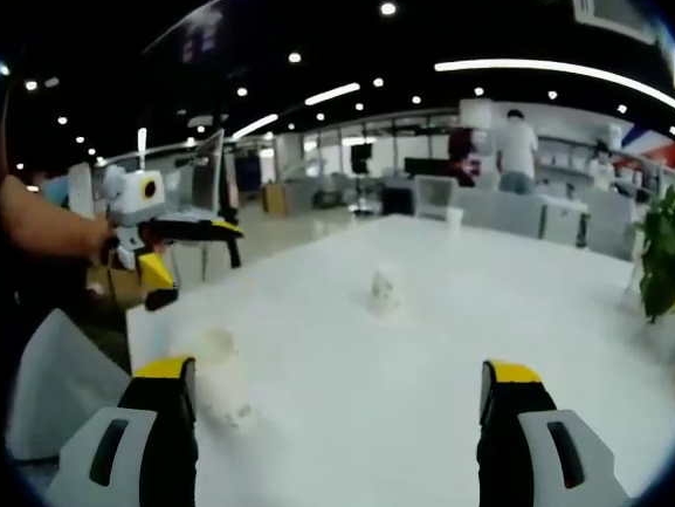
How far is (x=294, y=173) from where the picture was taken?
18.322ft

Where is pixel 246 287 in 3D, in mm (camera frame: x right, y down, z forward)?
(-219, 82, 563)

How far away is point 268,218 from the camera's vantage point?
5.31 m

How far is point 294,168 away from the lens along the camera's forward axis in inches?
217.94

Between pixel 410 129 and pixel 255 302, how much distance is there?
5805 millimetres

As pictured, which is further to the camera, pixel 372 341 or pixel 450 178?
pixel 450 178

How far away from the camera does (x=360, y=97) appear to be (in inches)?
204.11

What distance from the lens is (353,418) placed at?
0.758 ft

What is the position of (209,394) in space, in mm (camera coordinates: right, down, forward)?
(-118, 130, 180)

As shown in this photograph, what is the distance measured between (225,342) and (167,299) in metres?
0.41

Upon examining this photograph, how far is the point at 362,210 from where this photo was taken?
206.38 inches

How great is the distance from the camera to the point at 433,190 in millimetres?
2125

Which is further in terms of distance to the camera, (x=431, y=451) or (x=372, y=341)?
(x=372, y=341)

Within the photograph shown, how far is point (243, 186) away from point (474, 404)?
610.0cm

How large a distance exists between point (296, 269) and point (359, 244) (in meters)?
0.27

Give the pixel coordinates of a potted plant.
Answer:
(668, 255)

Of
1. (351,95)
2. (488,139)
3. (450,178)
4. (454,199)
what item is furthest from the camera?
(351,95)

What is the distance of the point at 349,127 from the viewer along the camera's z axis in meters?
5.50
